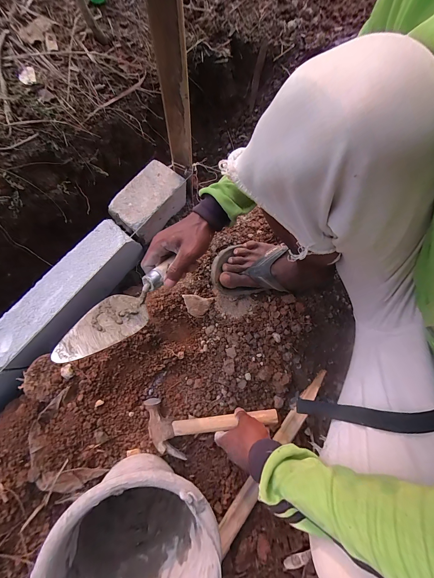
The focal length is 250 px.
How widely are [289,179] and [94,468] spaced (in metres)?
0.606

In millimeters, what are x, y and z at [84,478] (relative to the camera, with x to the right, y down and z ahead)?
(-256, 363, 494)

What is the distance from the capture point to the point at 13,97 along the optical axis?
454 mm

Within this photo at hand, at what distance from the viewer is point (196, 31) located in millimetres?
589

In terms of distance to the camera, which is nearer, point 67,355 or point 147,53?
point 67,355

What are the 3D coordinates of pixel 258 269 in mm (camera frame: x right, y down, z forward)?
(84, -43, 517)

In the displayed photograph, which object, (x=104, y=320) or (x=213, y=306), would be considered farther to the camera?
(x=213, y=306)

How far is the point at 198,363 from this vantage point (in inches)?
21.59

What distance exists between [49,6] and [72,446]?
0.949 metres

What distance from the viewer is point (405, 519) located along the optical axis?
25.0 cm

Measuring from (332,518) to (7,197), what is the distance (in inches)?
27.12

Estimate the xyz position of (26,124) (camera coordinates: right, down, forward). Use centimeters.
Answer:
(-37.2, -32.3, 45.3)

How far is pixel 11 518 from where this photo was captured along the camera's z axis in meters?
0.461

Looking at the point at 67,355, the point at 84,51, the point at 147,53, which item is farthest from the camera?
the point at 147,53

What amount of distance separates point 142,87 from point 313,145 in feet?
1.902

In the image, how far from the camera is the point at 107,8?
54.2 cm

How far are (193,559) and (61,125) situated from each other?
82.4 cm

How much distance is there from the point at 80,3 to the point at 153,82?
180 millimetres

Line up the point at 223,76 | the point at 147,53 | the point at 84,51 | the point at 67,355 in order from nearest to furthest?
the point at 67,355, the point at 84,51, the point at 147,53, the point at 223,76

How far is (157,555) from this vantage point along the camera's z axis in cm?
48.7

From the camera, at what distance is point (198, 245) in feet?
1.218

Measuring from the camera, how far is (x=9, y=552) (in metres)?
0.464

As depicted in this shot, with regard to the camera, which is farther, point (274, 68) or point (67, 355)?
point (274, 68)
